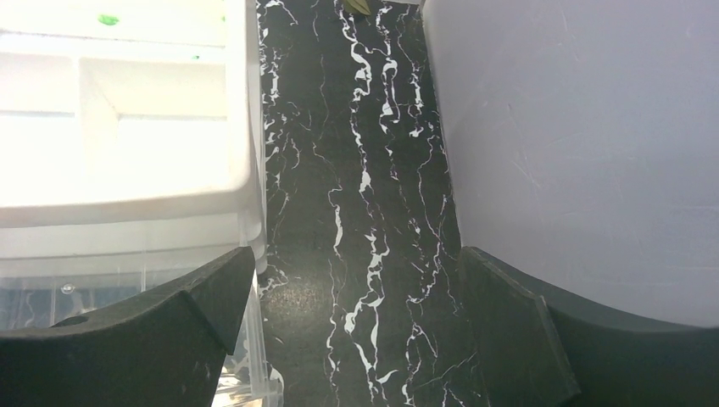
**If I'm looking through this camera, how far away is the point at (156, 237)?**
The z-distance from the camera to the point at (156, 237) is 20.7 centimeters.

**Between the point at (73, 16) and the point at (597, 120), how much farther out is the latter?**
Along the viewing axis, the point at (597, 120) lies beyond the point at (73, 16) by 3.8 centimeters.

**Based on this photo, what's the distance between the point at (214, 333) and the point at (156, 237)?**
A string stretched from the point at (214, 333) to the point at (156, 237) would measure 12.4 centimeters.

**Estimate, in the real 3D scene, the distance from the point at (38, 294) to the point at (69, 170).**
Measured in 3D, the distance from the point at (38, 294) to the point at (69, 170) is 23.4 centimeters.

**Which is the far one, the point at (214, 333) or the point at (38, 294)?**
Of the point at (214, 333) and the point at (38, 294), the camera is farther from the point at (38, 294).

